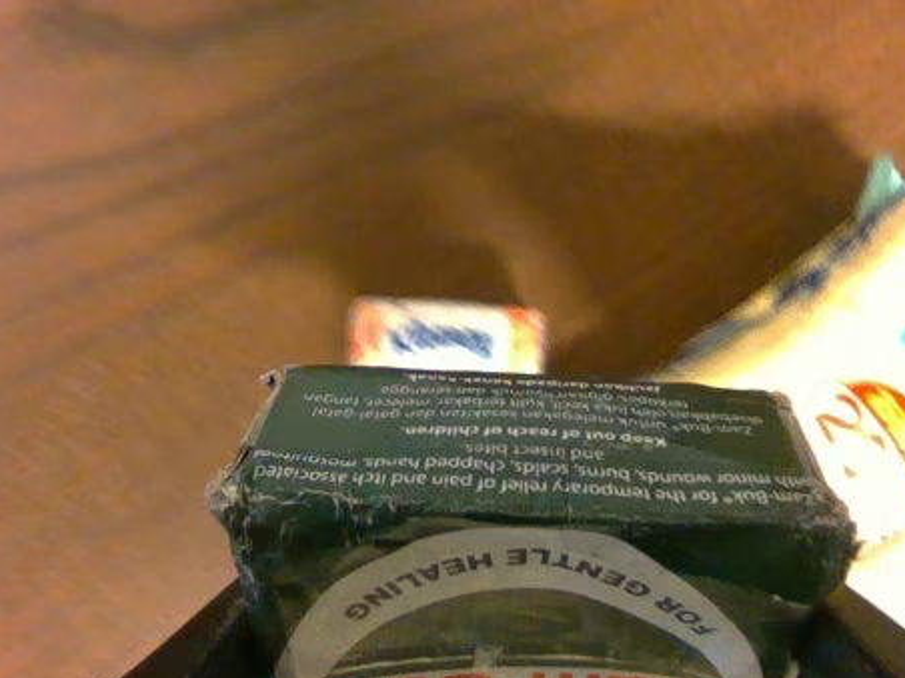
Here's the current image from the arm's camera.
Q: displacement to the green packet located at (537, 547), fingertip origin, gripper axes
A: right: 0.4 centimeters; up: 2.9 centimeters; back: 2.3 centimeters
